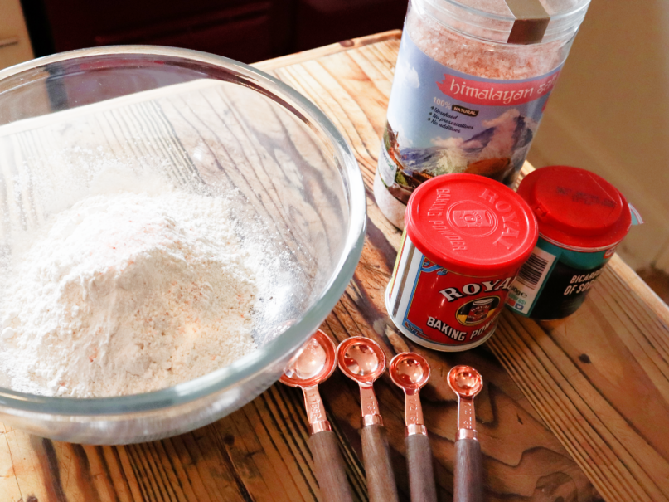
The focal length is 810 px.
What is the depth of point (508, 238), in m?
0.403
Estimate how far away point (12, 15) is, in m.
0.888
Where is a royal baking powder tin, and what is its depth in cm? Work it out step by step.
Position in the image: (458, 260)
Endpoints: (425, 345), (488, 180)
Apparent size = √((488 - 425)² + (345 - 180)²) = 177 px
True size ≈ 9.0 cm
Depth = focal length · true size / apparent size = 810 · 9.0 / 177 = 41.2 cm
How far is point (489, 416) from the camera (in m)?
0.425
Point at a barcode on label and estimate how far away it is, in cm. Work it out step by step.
Position in the image: (530, 280)
Endpoints: (516, 310), (546, 251)
Apparent size = √((546 - 516)² + (310 - 251)²) = 66 px
True size ≈ 3.7 cm
Depth = focal length · true size / apparent size = 810 · 3.7 / 66 = 45.4 cm
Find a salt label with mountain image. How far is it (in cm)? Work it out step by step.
Position in the image: (453, 126)
Endpoints: (380, 156), (559, 71)
Apparent size = √((559 - 380)² + (156 - 71)²) = 198 px
True size ≈ 10.7 cm
Depth = focal length · true size / apparent size = 810 · 10.7 / 198 = 43.8 cm
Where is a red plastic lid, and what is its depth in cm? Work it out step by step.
Position in the image: (472, 224)
Endpoints: (407, 207), (534, 243)
Apparent size = √((534 - 407)² + (243 - 207)²) = 132 px
True size ≈ 6.7 cm
Depth = focal length · true size / apparent size = 810 · 6.7 / 132 = 41.1 cm
